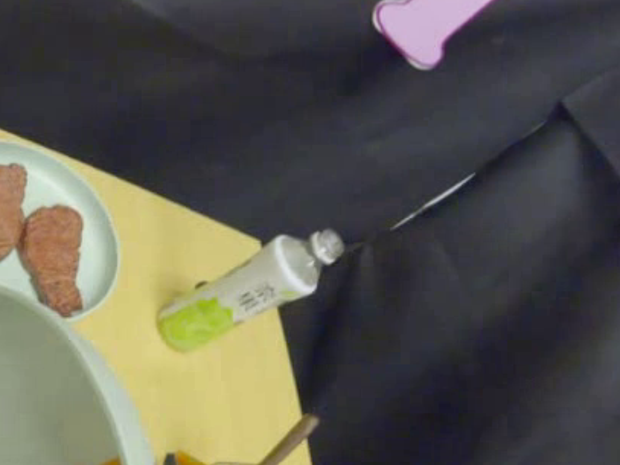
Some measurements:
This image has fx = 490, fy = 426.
The photo places the wood bench at column 218, row 392 at a depth of 0.516 meters.
Depth-wise, of the spoon handle at column 284, row 448 and the point at column 188, row 378, the nearer is the spoon handle at column 284, row 448.
The point at column 93, row 250 lies at roughly 0.462 meters from the camera.
Out of the point at column 249, row 291 and the point at column 172, row 180, closest to the camera is the point at column 249, row 291.
The z-distance from the camera to the point at column 104, row 288 is 0.435 meters.
In this photo, of the point at column 197, row 363 and the point at column 462, row 359, the one closer to the camera is the point at column 197, row 363.
distance from the spoon handle at column 284, row 448 to the wood bench at column 218, row 392 is roughly 0.207 meters
The point at column 462, row 359 and the point at column 172, row 180 sit about 0.642 meters from each other.
